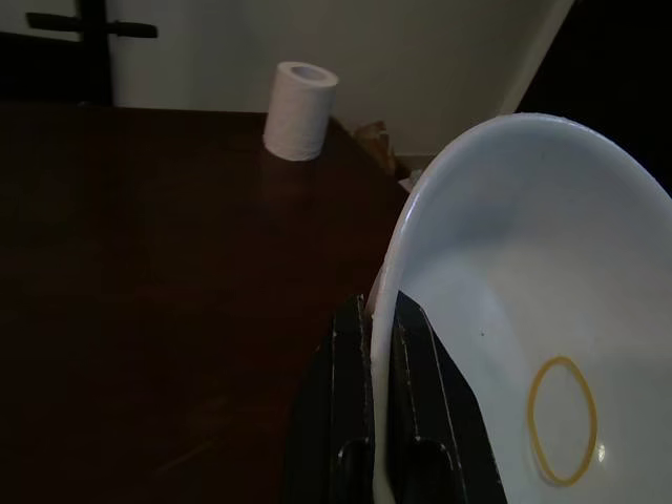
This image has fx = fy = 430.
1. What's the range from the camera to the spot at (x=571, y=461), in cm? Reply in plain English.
Relative to the camera, the spot at (x=571, y=461) sits at a depth of 13.6 cm.
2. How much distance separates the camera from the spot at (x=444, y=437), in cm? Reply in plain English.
In camera coordinates, the spot at (x=444, y=437) has a depth of 6.5 cm.
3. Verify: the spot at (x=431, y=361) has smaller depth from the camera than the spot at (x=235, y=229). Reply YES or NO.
YES
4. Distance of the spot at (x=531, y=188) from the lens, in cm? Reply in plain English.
The spot at (x=531, y=188) appears at a camera distance of 13.2 cm.
